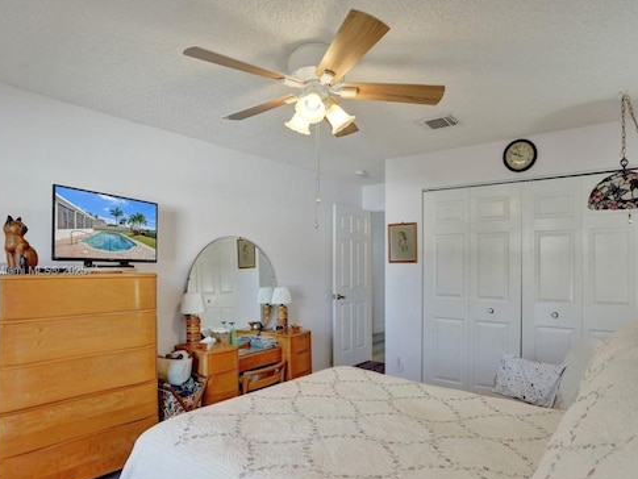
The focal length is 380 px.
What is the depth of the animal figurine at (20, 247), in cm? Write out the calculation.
Endpoints: (17, 217), (25, 272)
Actual span ≈ 31.0 cm
Span in the image = sqrt((25 - 17)^2 + (272 - 217)^2) = 56 px
Distance = focal length * actual span / span in the image = 380 * 31.0 / 56 = 210.4 cm
